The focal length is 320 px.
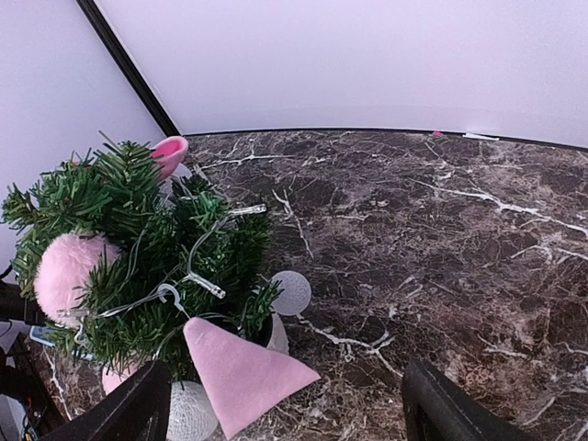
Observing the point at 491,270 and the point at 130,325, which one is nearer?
the point at 130,325

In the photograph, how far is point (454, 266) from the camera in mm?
329

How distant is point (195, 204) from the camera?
20.4cm

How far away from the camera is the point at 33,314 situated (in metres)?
0.342

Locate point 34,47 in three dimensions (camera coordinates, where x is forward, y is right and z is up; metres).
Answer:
(0.511, -0.609, 0.422)

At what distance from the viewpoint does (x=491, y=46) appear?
0.345m

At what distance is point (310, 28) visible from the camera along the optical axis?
47.3cm

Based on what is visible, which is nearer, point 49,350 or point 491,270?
point 491,270

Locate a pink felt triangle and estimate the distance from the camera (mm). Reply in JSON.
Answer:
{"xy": [240, 372], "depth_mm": 180}

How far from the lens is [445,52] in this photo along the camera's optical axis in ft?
1.296

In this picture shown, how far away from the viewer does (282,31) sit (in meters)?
0.499

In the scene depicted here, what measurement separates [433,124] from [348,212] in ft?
0.813

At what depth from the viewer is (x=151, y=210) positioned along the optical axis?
19.1cm

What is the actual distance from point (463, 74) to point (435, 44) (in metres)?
0.067

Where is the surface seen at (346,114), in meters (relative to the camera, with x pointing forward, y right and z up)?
(0.589, 0.121, 0.210)

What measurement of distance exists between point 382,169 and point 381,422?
0.359 metres

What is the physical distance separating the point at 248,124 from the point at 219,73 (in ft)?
0.492

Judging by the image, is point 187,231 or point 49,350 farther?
point 49,350
